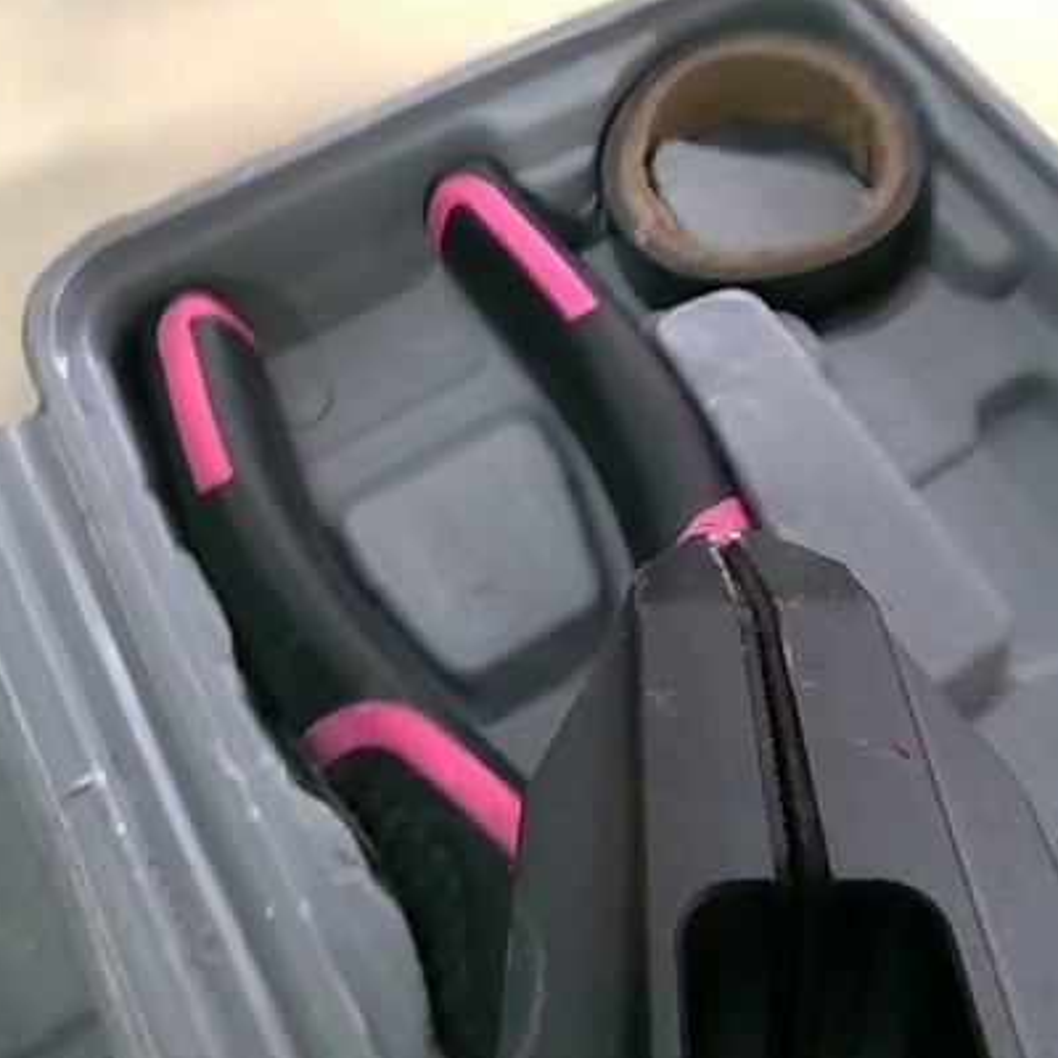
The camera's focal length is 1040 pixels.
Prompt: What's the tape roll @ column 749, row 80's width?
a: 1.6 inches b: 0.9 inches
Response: a

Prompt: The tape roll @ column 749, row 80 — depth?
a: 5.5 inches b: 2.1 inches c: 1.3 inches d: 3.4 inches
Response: a

